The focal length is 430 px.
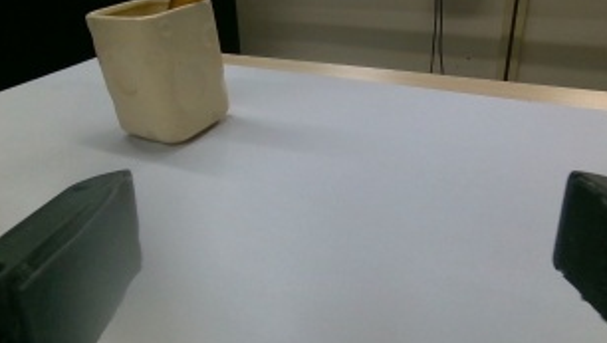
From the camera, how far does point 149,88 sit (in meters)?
0.335

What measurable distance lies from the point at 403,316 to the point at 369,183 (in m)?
0.111

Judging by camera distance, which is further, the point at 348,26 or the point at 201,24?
the point at 348,26

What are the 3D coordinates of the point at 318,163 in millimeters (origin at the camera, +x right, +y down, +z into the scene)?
(11, -6, 321)

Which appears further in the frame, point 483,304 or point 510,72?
point 510,72

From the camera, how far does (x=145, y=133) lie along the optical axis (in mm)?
368

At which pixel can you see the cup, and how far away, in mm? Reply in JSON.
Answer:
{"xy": [159, 68], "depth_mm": 327}

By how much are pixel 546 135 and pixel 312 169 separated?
0.598 ft

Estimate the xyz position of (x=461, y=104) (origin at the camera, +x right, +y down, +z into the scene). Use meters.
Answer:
(0.144, -0.062, 0.389)

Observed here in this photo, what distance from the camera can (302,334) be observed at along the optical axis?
19.6 cm

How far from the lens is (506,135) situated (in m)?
0.333

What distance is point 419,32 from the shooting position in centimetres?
145.2

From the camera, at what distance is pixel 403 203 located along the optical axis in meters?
0.271

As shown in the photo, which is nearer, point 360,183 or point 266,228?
point 266,228

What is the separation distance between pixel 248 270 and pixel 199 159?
0.138 meters

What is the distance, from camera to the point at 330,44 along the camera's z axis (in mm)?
1629

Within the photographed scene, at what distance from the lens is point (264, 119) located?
15.60 inches

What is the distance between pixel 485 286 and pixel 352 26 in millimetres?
1469
